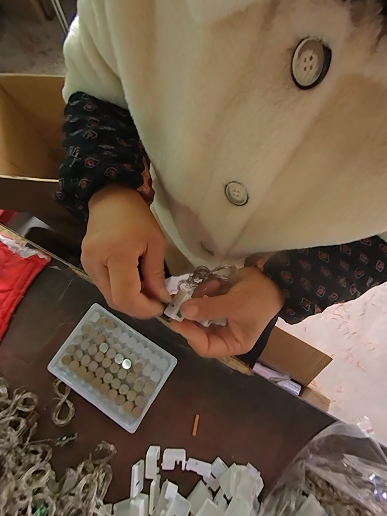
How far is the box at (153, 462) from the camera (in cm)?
26.7
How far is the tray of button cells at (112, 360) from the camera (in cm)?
29.3
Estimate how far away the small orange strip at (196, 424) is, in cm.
28.5
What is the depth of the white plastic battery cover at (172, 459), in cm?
26.9
